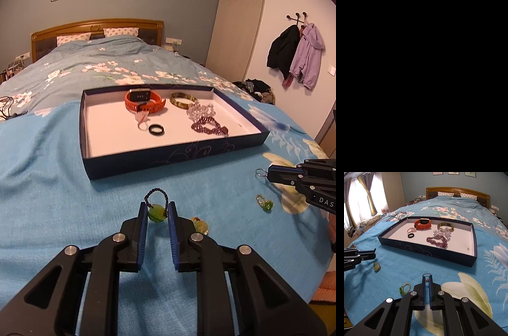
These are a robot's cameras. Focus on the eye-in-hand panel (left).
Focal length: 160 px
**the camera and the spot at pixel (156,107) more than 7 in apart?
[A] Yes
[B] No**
A

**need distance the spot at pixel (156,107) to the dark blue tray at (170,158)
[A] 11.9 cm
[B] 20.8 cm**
A

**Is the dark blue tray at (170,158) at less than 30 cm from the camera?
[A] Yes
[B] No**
A

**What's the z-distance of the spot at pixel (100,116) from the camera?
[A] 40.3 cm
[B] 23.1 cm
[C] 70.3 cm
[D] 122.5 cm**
B

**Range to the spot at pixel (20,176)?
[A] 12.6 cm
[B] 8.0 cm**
A

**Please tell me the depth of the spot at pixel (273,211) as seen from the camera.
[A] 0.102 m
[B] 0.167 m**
B

